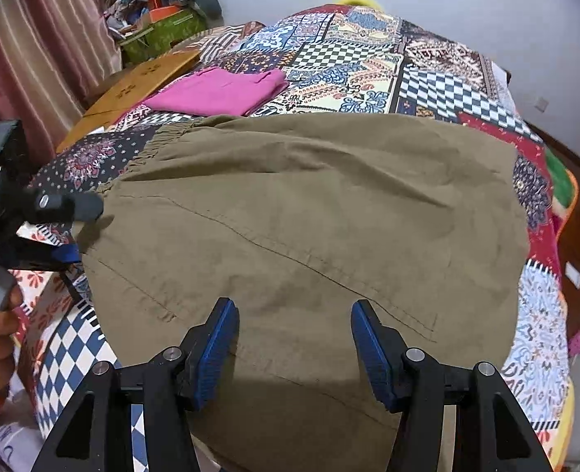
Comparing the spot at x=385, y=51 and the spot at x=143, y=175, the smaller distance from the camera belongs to the spot at x=143, y=175.
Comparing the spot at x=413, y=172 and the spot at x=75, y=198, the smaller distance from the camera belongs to the spot at x=75, y=198.
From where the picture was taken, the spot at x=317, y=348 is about 0.108 m away.
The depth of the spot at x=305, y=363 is 0.103 m.
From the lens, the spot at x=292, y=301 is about 0.122 m away.
